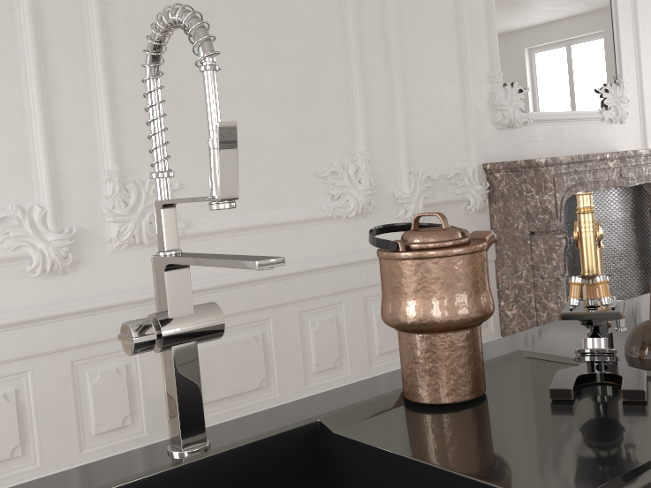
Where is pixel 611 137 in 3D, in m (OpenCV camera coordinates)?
(2.14, -0.80, 5.72)

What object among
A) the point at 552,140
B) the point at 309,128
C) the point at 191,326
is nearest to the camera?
the point at 191,326

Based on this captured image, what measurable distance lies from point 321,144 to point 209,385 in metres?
1.36

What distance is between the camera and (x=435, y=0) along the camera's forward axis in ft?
15.2

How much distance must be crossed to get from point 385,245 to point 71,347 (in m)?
2.51

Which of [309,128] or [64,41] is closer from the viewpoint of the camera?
[64,41]

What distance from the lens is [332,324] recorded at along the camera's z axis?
417cm

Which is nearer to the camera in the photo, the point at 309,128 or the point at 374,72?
the point at 309,128

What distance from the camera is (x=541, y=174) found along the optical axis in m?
4.56

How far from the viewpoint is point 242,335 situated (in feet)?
12.7

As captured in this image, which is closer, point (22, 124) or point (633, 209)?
point (22, 124)

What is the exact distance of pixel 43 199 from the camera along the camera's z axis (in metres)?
3.28

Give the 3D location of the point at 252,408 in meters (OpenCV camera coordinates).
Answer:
(-0.36, 0.80, 3.89)

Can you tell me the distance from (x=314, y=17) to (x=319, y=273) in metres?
1.36

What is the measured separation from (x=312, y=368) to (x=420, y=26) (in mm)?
2080

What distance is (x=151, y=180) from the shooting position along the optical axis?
3.55 metres

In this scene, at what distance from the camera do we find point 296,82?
403 centimetres

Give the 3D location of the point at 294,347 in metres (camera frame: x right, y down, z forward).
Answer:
(-0.16, 0.53, 4.03)

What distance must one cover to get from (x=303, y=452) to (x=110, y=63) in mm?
2727

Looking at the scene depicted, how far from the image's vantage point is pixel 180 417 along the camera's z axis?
1053 millimetres

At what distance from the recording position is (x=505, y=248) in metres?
4.85

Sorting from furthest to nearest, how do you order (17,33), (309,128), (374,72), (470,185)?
(470,185) > (374,72) > (309,128) > (17,33)

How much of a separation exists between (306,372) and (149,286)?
3.25ft
